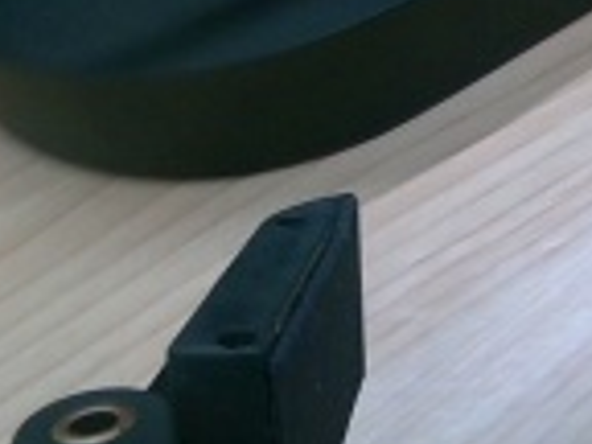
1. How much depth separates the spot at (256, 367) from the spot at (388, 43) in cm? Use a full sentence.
The spot at (388, 43) is farther from the camera than the spot at (256, 367) by 10.2 centimetres.
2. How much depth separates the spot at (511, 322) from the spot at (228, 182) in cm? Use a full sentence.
The spot at (228, 182) is farther from the camera than the spot at (511, 322) by 3.5 centimetres.
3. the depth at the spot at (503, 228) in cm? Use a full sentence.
The photo places the spot at (503, 228) at a depth of 16.8 centimetres.
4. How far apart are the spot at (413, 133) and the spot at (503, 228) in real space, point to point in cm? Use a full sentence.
The 3D distance between the spot at (413, 133) and the spot at (503, 228) comes to 3.2 centimetres.
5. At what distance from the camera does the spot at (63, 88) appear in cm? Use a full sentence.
In this image, the depth of the spot at (63, 88) is roughly 17.8 centimetres.
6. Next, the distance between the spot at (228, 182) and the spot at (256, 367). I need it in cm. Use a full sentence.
distance from the spot at (228, 182) to the spot at (256, 367) is roughly 12.1 centimetres
